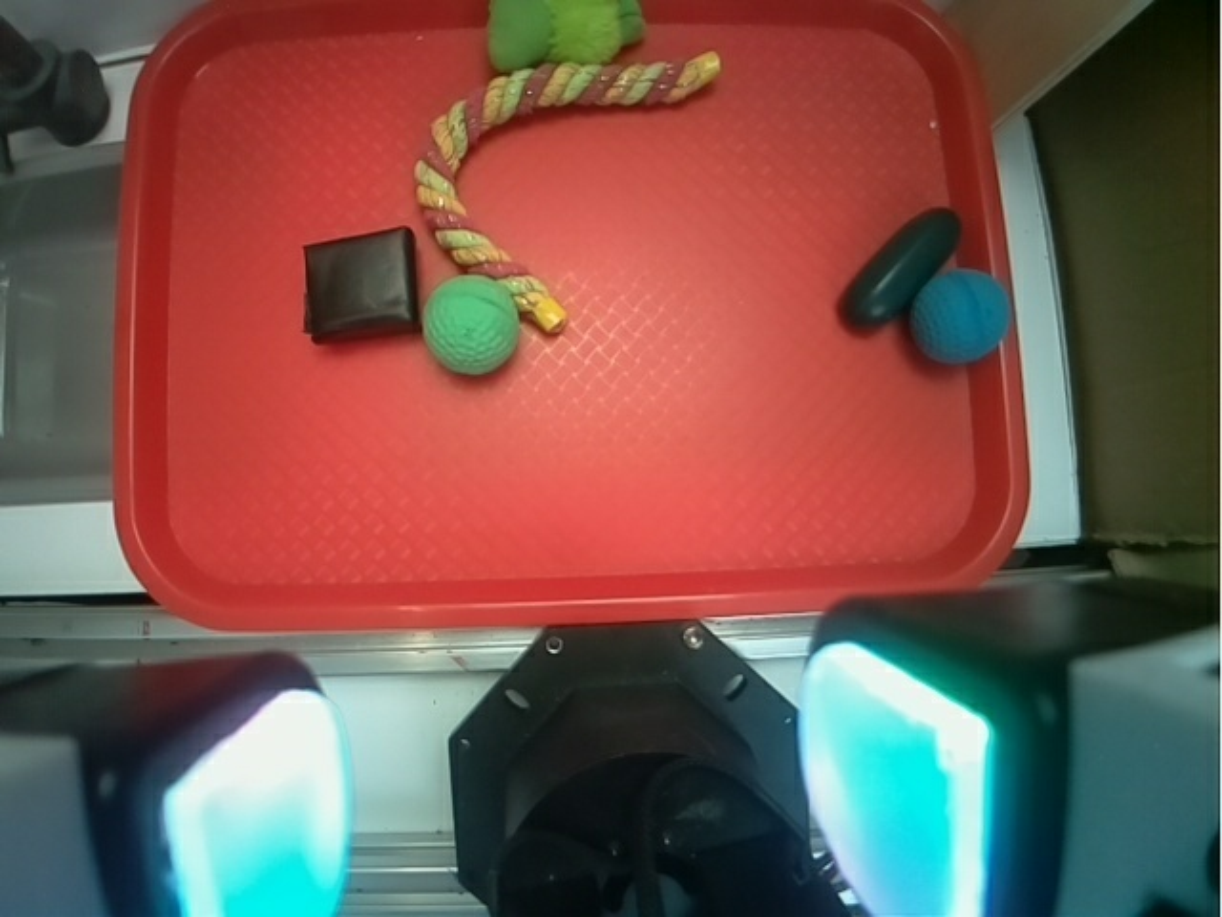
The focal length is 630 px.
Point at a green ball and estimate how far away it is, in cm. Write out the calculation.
Position in the image: (472, 325)
Endpoints: (472, 276), (472, 375)
Span in pixels = 375 - 276 = 99 px
Actual span ≈ 4.1 cm
Depth = focal length × actual span / span in pixels = 630 × 4.1 / 99 = 26.1 cm
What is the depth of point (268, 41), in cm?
29.0
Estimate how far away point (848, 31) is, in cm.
30.2
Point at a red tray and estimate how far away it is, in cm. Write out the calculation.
Position in the image: (573, 554)
Endpoints: (571, 109), (571, 621)
Span in pixels = 621 - 109 = 512 px
Actual span ≈ 23.7 cm
Depth = focal length × actual span / span in pixels = 630 × 23.7 / 512 = 29.2 cm
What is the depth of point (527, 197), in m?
0.291
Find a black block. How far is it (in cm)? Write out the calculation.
Position in the image: (361, 283)
Endpoints: (306, 291), (416, 279)
Span in pixels = √((416 - 306)² + (291 - 279)²) = 111 px
Actual span ≈ 4.8 cm
Depth = focal length × actual span / span in pixels = 630 × 4.8 / 111 = 27.2 cm
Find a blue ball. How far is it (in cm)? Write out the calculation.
Position in the image: (957, 318)
Endpoints: (909, 317), (1011, 317)
Span in pixels = 1011 - 909 = 102 px
Actual span ≈ 4.3 cm
Depth = focal length × actual span / span in pixels = 630 × 4.3 / 102 = 26.6 cm
